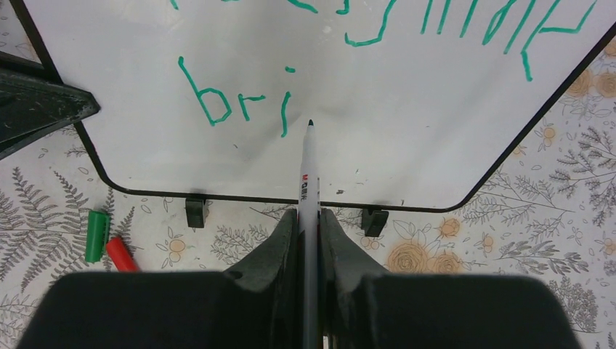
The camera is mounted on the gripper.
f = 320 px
Prompt: The spot at (359,135) — depth (cm)? Round it.
Response: Approximately 21 cm.

Prompt: What distance is there between the spot at (535,231) and the spot at (566,298) (cm)? Round it.
Response: Approximately 8 cm.

Prompt: From the camera's point of view, which is nearer: the spot at (265,145) or the spot at (567,249)?
Response: The spot at (265,145).

Prompt: The spot at (535,231) further away than the spot at (219,43)? (yes/no)
Response: Yes.

Prompt: Please report the distance between the lens and the spot at (566,298). Give it in cm. Round it.
Response: Approximately 33 cm.

Prompt: What depth would a depth sensor at the camera report for the spot at (189,139) (cm)? Round it.
Response: Approximately 21 cm.

